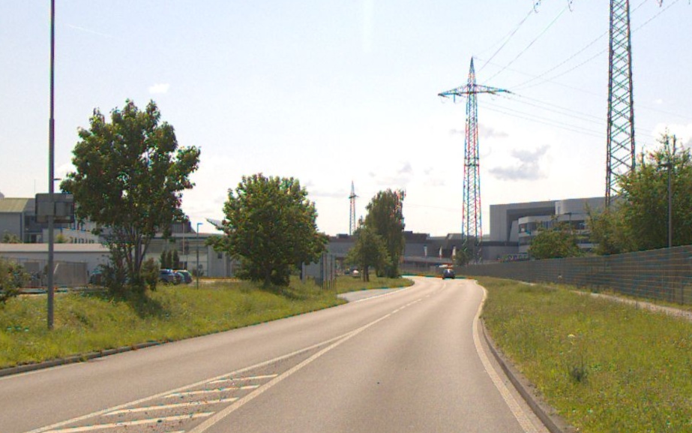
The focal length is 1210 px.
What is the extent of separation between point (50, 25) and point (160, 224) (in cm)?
1593

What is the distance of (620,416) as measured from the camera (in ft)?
35.3

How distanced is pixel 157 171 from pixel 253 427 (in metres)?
30.0

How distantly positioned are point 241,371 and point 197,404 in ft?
17.4

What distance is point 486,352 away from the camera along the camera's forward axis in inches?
888

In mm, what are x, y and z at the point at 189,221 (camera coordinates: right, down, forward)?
(-5474, 173, 42983)

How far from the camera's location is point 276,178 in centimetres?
8016

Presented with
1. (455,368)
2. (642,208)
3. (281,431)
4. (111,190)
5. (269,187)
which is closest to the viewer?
(281,431)

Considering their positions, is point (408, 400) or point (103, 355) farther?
point (103, 355)

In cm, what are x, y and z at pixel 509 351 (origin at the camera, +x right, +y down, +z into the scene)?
(272, 214, 1997)

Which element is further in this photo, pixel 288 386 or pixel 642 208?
pixel 642 208

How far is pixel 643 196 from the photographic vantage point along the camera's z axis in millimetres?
60971

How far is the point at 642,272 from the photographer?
169ft

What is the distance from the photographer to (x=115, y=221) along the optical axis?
42.2 m

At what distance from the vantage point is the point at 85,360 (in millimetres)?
22227

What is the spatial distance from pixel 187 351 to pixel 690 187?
37.4 meters

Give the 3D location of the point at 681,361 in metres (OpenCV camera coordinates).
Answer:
(4.75, 1.95, 16.88)

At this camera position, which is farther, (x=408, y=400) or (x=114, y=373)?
(x=114, y=373)

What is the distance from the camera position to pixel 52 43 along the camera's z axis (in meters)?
27.6

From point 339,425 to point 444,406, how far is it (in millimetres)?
1876

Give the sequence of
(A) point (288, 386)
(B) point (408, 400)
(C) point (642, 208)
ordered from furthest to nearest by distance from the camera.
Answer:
(C) point (642, 208) → (A) point (288, 386) → (B) point (408, 400)

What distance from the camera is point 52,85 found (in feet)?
90.6

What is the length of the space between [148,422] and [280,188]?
55.4 metres
